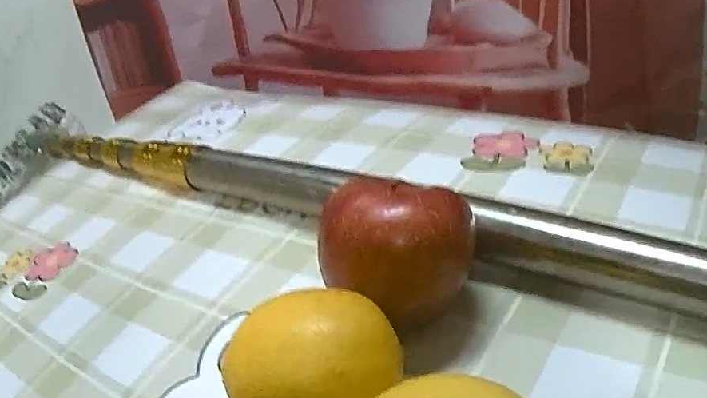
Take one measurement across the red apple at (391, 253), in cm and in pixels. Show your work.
Physical size: about 5.7 cm
Edges: (318, 241), (468, 266)
Apparent size = sqrt((468 - 318)^2 + (266 - 241)^2) = 152 px
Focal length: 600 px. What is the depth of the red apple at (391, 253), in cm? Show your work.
Depth = focal length * physical size / apparent size = 600 * 5.7 / 152 = 22.5 cm
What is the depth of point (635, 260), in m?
0.228
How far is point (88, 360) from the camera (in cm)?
26.0
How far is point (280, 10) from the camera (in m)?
0.620
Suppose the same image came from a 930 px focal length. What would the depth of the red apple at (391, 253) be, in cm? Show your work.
Depth = focal length * physical size / apparent size = 930 * 5.7 / 152 = 34.9 cm
